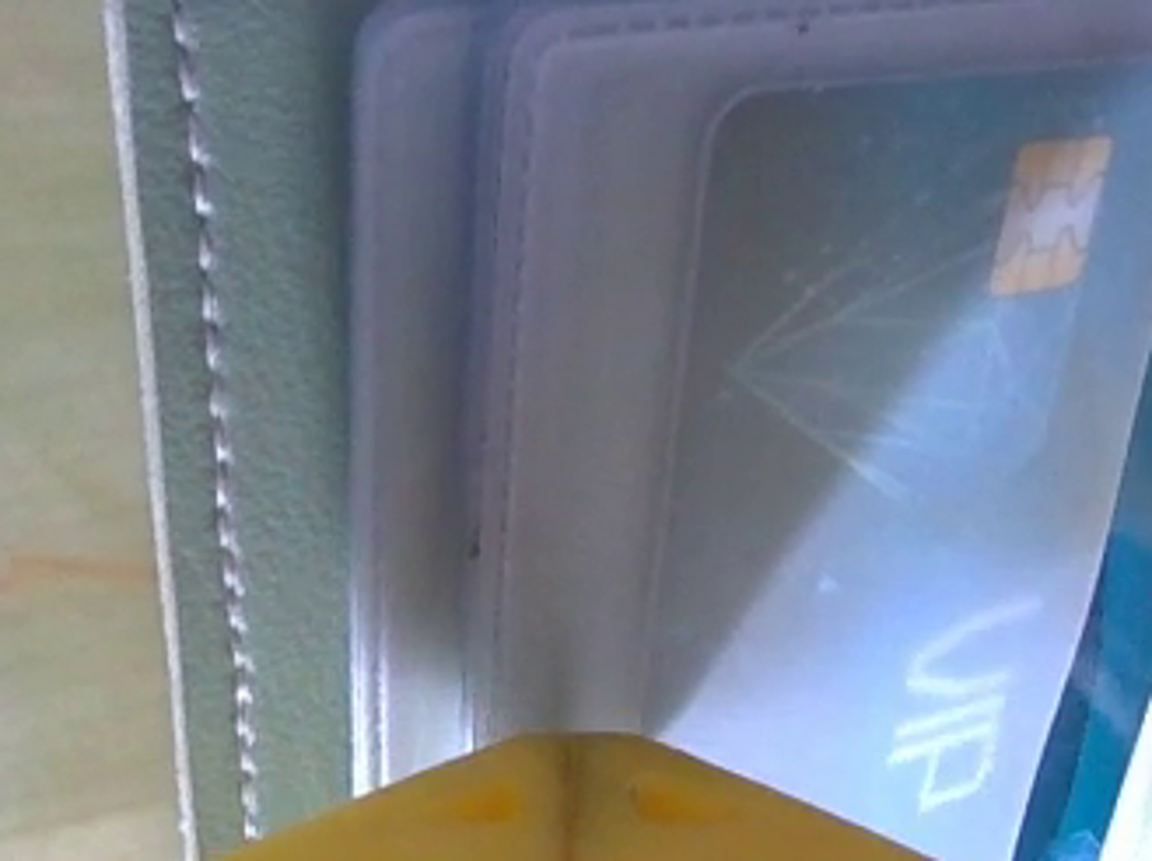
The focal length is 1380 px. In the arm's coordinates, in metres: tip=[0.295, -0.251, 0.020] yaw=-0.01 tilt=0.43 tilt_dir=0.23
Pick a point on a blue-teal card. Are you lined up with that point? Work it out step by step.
Blue-teal card: at (943, 439)
Spot straight below the gripper: (572, 722)
Offset right in the image ≈ 0.027 m
Offset up in the image ≈ 0.018 m
Image right, in the arm's axes = (cos(yaw), sin(yaw)) = (cos(-0.01), sin(-0.01)) = (1.000, -0.010)
Image up, in the arm's axes = (-sin(yaw), cos(yaw)) = (0.010, 1.000)
Move = offset right × image right + offset up × image up = 0.027 × (1.000, -0.010) + 0.018 × (0.010, 1.000) = (0.027, 0.018) m
Target = tip + move = (0.295, -0.251) + (0.027, 0.018) = (0.322, -0.233) m
Distance to move = √(0.027² + 0.018²) = 0.032 m
Lined up (within 0.02 m)? 0.032 ≥ 0.02, so no
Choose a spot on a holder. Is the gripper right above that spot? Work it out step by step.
Holder: at (180, 365)
Spot straight below the gripper: (572, 722)
Offset right in the image ≈ -0.022 m
Offset up in the image ≈ 0.030 m
Image right, in the arm's axes = (cos(yaw), sin(yaw)) = (cos(-0.01), sin(-0.01)) = (1.000, -0.010)
Image up, in the arm's axes = (-sin(yaw), cos(yaw)) = (0.010, 1.000)
Move = offset right × image right + offset up × image up = -0.022 × (1.000, -0.010) + 0.030 × (0.010, 1.000) = (-0.022, 0.030) m
Target = tip + move = (0.295, -0.251) + (-0.022, 0.030) = (0.273, -0.221) m
Distance to move = √((-0.022)² + 0.030²) = 0.037 m
Lined up (within 0.02 m)? 0.037 ≥ 0.02, so no
